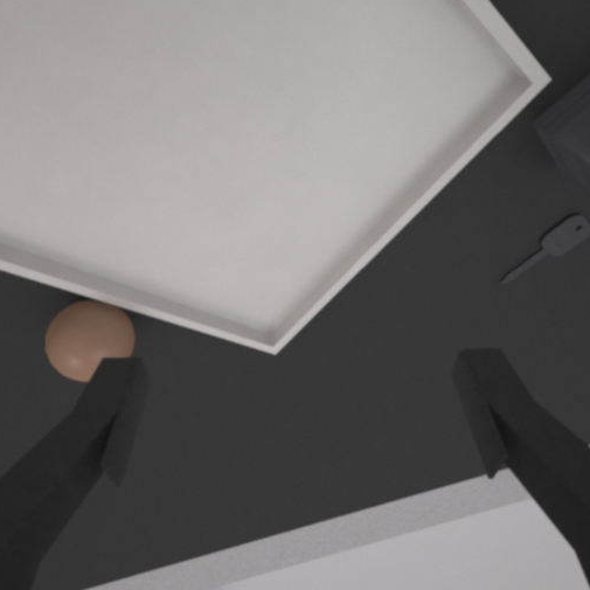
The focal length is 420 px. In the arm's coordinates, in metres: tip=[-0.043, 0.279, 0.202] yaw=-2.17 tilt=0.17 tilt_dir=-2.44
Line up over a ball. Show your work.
Ball: at (88, 338)
Spot straight below the gripper: (255, 166)
Offset right in the picture ≈ -0.091 m
Offset up in the picture ≈ -0.064 m
Picture right, in the arm's axes = (cos(yaw), sin(yaw)) = (cos(-2.17), sin(-2.17)) = (-0.564, -0.826)
Picture up, in the arm's axes = (-sin(yaw), cos(yaw)) = (0.826, -0.564)
Move = offset right × picture right + offset up × picture up = -0.091 × (-0.564, -0.826) + (-0.064) × (0.826, -0.564) = (-0.002, 0.111) m
Target = tip + move = (-0.043, 0.279) + (-0.002, 0.111) = (-0.045, 0.390) m
Length of the move = √((-0.002)² + 0.111²) = 0.111 m
Already lined up (within 0.02 m)? 0.111 ≥ 0.02, so no
